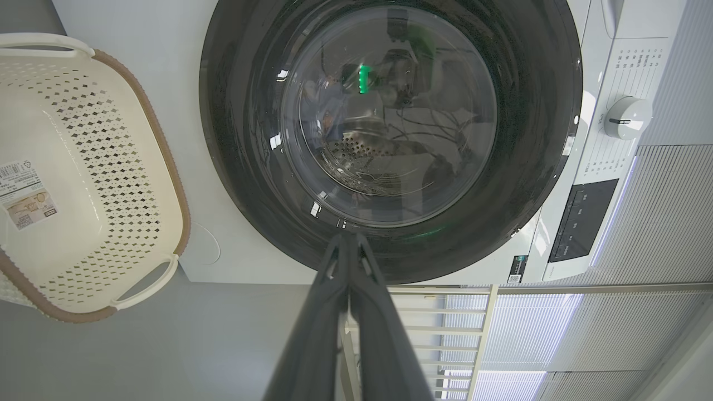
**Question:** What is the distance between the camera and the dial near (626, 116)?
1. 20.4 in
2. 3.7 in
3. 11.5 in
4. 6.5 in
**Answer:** 3.

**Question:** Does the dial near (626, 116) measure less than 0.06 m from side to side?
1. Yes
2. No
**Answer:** 1.

